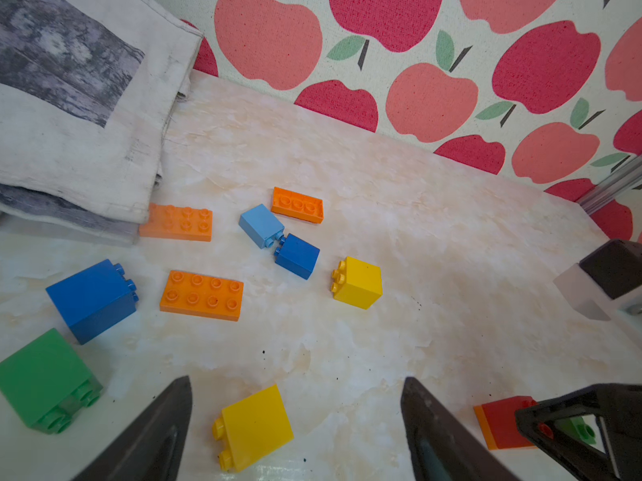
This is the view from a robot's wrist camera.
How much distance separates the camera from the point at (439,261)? It's roughly 39.0 cm from the lens.
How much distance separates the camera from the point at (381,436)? It's roughly 22.7 cm from the lens.
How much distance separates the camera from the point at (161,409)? It's roughly 7.3 cm from the lens.
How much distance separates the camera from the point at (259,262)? It's roughly 27.5 cm from the lens.
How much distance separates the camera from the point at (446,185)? It's roughly 53.5 cm from the lens.
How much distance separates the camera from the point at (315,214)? It's roughly 33.9 cm from the lens.
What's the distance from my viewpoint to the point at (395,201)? The camera is 43.7 cm from the point at (395,201).
